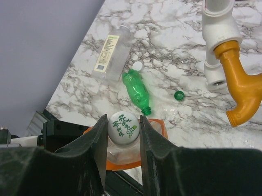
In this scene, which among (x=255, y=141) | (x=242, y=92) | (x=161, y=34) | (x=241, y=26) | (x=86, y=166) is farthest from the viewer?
(x=161, y=34)

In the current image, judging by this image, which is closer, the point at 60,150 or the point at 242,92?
the point at 60,150

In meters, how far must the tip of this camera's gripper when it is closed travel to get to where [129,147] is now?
0.025

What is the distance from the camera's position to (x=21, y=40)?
1.859 feet

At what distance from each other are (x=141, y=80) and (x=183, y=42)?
19.1cm

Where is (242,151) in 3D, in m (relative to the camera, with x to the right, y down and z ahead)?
(0.023, 0.011, 0.033)

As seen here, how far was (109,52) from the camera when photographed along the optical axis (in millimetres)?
540

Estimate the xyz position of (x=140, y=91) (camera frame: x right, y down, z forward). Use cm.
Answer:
(2.4, -2.4, 49.6)

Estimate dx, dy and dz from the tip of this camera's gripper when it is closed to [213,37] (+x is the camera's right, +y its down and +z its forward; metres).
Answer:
(0.104, -0.094, 0.042)

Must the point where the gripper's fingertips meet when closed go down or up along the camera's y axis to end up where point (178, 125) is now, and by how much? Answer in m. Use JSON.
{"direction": "down", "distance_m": 0.059}

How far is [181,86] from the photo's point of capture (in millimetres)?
502

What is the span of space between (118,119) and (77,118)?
1.768 ft

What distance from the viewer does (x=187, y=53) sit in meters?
0.520

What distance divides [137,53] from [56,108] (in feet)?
1.366

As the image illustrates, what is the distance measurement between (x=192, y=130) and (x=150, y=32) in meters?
0.377

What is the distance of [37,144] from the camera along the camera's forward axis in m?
0.203

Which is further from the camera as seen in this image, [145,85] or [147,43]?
[147,43]

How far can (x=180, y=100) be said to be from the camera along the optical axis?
1.601ft

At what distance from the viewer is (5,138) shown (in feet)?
0.525

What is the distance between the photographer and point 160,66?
547 mm

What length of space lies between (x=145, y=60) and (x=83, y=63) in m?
0.279

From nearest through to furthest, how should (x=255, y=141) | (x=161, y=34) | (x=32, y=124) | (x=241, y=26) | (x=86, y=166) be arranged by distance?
(x=86, y=166) < (x=255, y=141) < (x=241, y=26) < (x=161, y=34) < (x=32, y=124)

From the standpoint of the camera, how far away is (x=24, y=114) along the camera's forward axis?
26.72 inches

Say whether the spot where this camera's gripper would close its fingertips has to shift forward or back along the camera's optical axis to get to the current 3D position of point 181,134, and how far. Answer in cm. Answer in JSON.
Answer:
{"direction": "forward", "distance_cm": 32.0}

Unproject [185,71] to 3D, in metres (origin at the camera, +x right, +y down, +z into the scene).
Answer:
(0.171, -0.089, 0.509)

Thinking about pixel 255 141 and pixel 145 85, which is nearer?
pixel 255 141

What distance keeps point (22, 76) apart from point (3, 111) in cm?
15.4
